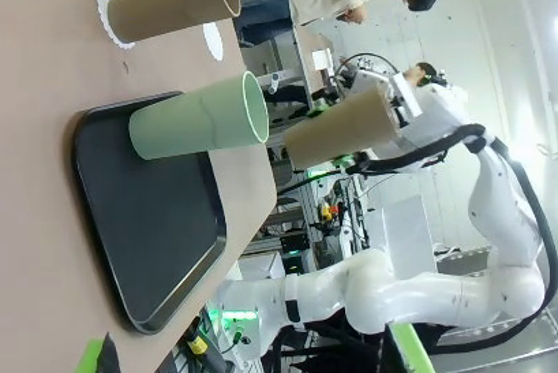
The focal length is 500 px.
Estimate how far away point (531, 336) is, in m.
3.69
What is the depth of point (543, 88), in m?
3.52
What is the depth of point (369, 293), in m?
0.93
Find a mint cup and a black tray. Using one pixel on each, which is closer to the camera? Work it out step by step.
Mint cup: at (223, 115), depth ≈ 55.0 cm
Black tray: at (156, 211), depth ≈ 62.9 cm
Depths: 55.0 < 62.9
Answer: mint cup
